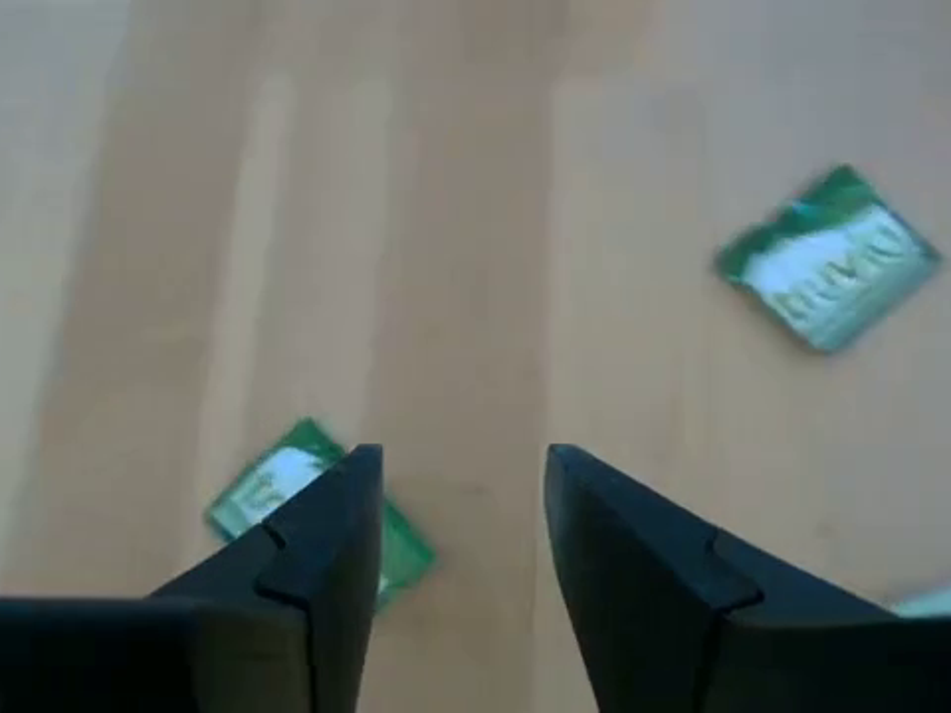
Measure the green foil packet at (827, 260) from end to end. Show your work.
Actual size ≈ 3.9 cm
Edges: (779, 212), (883, 316)
Size in the image = √((883 - 779)² + (316 - 212)²) = 147 px
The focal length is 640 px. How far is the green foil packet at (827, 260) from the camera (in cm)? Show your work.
Distance = focal length × actual size / size in the image = 640 × 3.9 / 147 = 17.0 cm
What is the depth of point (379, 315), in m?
0.182
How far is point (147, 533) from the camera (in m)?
0.170
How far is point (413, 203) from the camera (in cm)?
19.1
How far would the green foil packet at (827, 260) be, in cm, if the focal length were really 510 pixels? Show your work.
Distance = focal length × actual size / size in the image = 510 × 3.9 / 147 = 13.5 cm
